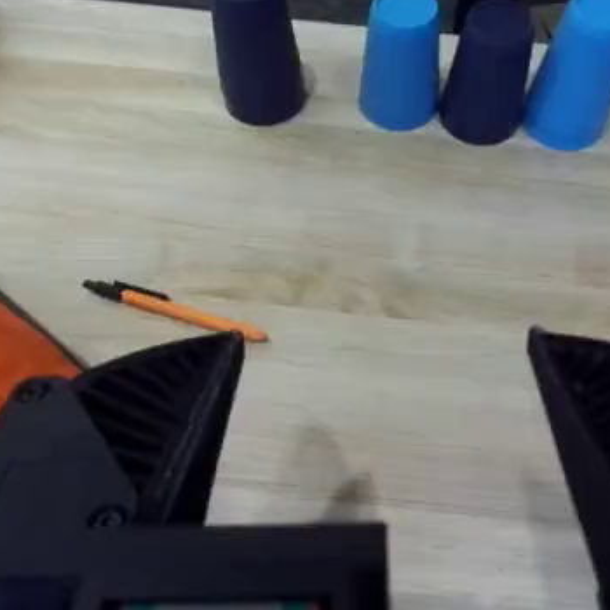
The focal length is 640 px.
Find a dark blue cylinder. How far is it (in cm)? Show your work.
Pixel: (483, 93)
Edges: (454, 62), (525, 80)
Size in pixels = √((525 - 454)² + (80 - 62)²) = 73 px
Real size ≈ 5.9 cm
Distance from the camera = focal length × real size / size in pixels = 640 × 5.9 / 73 = 51.7 cm
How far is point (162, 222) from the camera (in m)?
0.519
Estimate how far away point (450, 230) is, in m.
0.522
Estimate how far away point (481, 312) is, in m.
0.488
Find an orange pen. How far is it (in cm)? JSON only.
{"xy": [138, 297], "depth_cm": 47.7}
